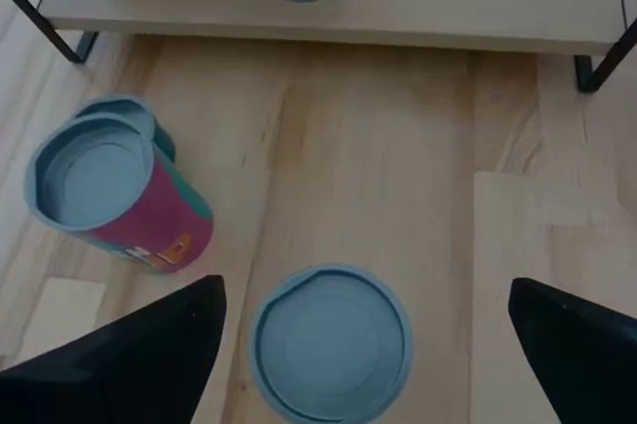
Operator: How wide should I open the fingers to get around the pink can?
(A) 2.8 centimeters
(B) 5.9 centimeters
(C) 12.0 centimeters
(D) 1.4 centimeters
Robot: (B) 5.9 centimeters
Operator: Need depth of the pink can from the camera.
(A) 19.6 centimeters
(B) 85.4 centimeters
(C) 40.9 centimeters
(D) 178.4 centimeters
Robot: (A) 19.6 centimeters
